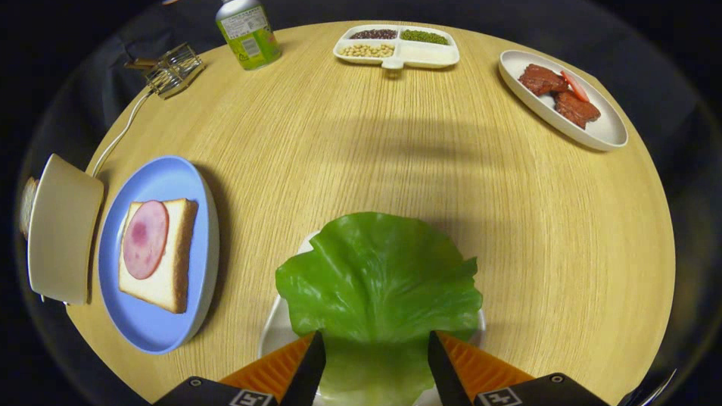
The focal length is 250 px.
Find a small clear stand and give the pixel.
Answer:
(175, 69)

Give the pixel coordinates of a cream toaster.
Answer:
(63,228)

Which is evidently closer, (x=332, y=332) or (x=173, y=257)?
(x=332, y=332)

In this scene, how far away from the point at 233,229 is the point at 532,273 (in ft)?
0.802

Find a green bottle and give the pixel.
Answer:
(248, 29)

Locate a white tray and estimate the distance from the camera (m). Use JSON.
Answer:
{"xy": [274, 338], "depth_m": 0.145}

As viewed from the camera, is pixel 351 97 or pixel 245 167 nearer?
pixel 245 167

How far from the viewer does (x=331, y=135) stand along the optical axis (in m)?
0.218

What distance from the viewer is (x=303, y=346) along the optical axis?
0.370ft

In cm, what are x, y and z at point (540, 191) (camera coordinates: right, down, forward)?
(15.5, -1.8, 17.6)

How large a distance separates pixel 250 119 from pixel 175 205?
5.20 inches

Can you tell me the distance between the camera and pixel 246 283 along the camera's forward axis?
0.170 meters

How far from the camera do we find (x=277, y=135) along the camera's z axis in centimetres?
22.7

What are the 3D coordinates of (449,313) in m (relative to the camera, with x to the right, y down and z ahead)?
(0.054, 0.076, 0.131)

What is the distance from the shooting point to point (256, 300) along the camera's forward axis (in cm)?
16.4

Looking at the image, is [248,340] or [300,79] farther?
[300,79]

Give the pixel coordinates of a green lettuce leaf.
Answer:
(379,288)

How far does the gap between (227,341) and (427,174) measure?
228 mm

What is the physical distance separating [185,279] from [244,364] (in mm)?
96

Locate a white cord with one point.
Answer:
(118, 133)

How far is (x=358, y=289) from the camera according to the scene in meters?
0.136

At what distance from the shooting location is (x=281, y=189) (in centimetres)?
20.0

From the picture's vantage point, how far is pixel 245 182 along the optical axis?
20.8 centimetres
